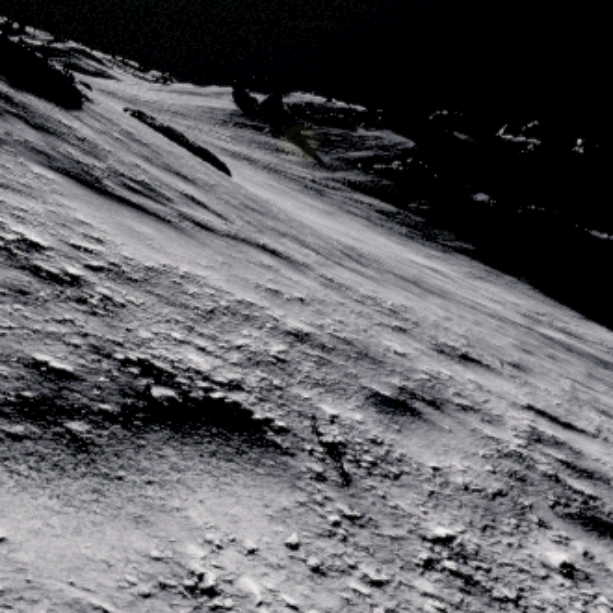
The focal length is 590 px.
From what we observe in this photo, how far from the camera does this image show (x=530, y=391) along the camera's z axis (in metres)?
5.68

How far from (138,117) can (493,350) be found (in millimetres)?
7262

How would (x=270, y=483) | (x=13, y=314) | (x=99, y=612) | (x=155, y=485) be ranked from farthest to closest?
(x=13, y=314), (x=270, y=483), (x=155, y=485), (x=99, y=612)

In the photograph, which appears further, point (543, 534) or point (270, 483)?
point (543, 534)

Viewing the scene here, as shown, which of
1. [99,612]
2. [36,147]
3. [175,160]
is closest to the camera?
[99,612]

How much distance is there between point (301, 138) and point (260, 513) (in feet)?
163

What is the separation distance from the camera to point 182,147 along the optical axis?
1040cm

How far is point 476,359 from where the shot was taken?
5.89 meters

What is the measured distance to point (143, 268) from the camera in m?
3.23

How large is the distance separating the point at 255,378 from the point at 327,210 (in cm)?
2300

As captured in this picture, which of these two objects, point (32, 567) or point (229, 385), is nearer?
point (32, 567)

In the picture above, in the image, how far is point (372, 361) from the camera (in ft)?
12.3

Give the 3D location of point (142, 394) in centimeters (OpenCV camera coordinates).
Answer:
(-53, 28, 200)

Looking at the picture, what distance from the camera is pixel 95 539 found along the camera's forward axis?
4.42 feet

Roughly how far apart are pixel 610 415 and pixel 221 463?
6116 millimetres

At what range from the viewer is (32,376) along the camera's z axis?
1795 mm

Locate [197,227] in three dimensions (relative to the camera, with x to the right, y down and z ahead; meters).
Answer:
(-0.94, -0.71, 5.19)

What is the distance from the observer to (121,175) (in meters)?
5.53

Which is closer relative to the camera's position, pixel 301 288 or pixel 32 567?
pixel 32 567

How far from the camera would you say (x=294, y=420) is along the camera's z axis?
7.84ft

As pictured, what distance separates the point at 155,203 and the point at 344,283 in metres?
2.19

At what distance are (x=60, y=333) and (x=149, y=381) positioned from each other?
353 mm

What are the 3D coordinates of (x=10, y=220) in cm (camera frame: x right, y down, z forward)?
(-143, -43, 291)
